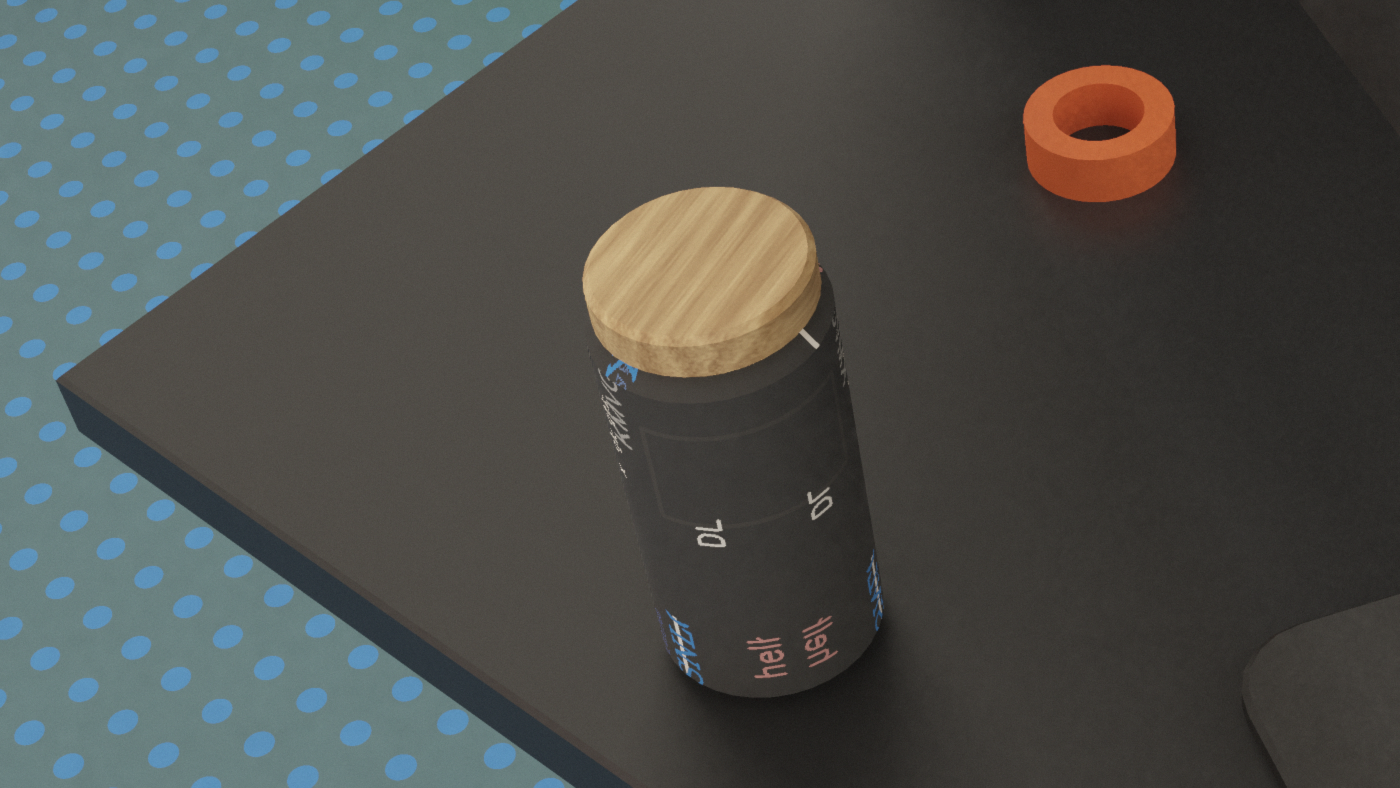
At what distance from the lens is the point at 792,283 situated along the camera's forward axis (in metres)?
0.68

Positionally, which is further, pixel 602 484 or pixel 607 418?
pixel 602 484

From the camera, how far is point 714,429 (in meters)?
0.69

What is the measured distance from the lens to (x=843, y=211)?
0.93m

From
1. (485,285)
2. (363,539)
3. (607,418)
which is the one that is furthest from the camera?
(485,285)

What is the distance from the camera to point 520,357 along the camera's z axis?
90.3 cm

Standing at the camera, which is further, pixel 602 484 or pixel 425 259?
pixel 425 259

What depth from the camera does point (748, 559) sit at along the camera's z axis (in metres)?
0.73

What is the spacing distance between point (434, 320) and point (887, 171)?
0.561ft

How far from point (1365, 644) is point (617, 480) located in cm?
24.5

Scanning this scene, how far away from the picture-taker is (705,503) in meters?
0.71

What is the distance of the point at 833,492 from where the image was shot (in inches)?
28.68

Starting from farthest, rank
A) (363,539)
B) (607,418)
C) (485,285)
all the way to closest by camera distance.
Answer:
(485,285)
(363,539)
(607,418)

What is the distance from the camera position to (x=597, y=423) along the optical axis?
2.865 feet

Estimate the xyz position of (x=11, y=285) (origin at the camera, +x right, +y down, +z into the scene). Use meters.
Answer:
(-0.651, -0.103, 2.477)

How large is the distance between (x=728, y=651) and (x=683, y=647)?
0.060 feet

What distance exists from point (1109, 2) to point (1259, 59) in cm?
6.7

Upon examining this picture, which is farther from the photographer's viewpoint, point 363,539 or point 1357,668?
point 363,539

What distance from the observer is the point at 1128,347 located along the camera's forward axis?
0.86m

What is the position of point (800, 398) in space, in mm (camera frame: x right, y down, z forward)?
(27, 1, 697)

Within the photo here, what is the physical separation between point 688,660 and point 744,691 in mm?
19

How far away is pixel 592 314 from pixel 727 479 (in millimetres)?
58

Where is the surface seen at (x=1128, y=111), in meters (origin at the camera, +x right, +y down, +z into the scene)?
(0.152, -0.100, 0.932)
